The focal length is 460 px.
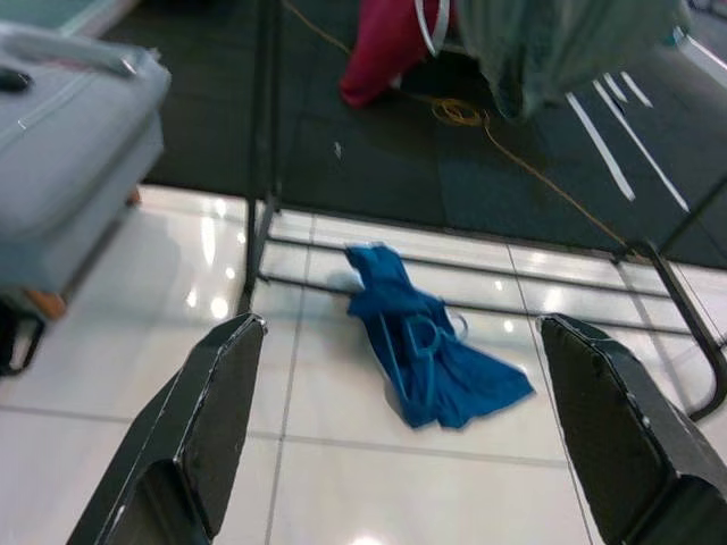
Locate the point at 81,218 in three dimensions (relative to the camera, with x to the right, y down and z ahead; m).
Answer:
(-0.495, -0.095, 0.796)

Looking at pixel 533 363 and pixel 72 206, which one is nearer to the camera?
pixel 72 206

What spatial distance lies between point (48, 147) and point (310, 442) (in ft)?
2.142

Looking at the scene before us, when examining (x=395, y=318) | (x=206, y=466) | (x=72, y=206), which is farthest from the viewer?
(x=395, y=318)

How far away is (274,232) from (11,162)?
23.25 inches

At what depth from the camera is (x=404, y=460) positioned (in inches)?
33.80

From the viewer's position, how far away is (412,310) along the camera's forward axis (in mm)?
931

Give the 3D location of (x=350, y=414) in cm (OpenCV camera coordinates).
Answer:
(-3.3, 27.4, 89.8)

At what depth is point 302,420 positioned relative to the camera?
873mm

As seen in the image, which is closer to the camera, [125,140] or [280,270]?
[125,140]

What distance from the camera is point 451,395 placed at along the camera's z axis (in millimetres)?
948

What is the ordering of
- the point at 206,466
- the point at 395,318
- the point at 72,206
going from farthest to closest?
the point at 395,318, the point at 72,206, the point at 206,466

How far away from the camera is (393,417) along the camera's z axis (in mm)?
911

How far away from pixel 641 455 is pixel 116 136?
930 millimetres

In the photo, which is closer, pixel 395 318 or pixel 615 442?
pixel 615 442

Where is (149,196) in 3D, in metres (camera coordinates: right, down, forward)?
(-0.567, -0.199, 1.200)

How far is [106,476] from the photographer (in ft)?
0.215

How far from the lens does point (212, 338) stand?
0.094 meters

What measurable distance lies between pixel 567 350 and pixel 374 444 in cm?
82.8

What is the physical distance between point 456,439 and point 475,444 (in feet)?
0.128

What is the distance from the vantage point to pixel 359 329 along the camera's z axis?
3.401ft

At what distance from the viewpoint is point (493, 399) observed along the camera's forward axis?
3.184 feet

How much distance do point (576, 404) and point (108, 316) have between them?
40.12 inches
